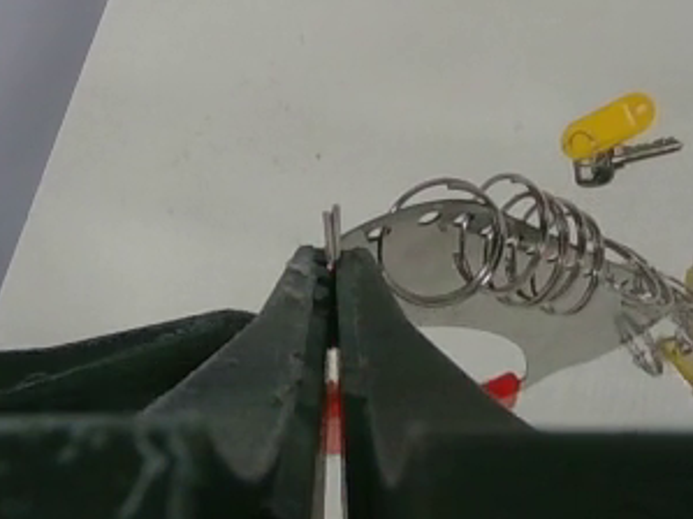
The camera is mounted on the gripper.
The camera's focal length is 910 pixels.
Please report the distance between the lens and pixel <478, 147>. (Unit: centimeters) About 48.6 cm.
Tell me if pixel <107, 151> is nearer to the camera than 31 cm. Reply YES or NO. NO.
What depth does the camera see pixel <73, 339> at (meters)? About 0.656 m.
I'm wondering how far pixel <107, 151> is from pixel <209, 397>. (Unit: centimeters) About 63.4 cm.
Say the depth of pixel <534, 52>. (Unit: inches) About 18.8 in.
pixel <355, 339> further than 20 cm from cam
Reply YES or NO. NO.
